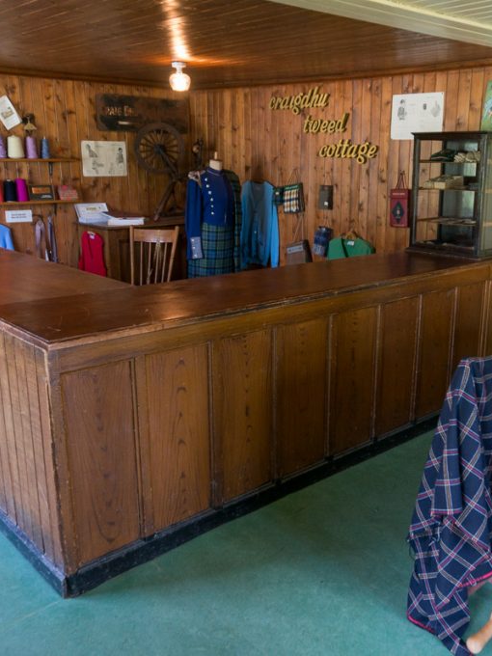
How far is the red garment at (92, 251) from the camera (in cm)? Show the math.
Opposite edges: (92, 231), (92, 273)
Physical size ≈ 37.5 cm
Apparent size = 273 − 231 = 42 px
Focal length ≈ 640 px
Depth = focal length × physical size / apparent size = 640 × 37.5 / 42 = 571.4 cm
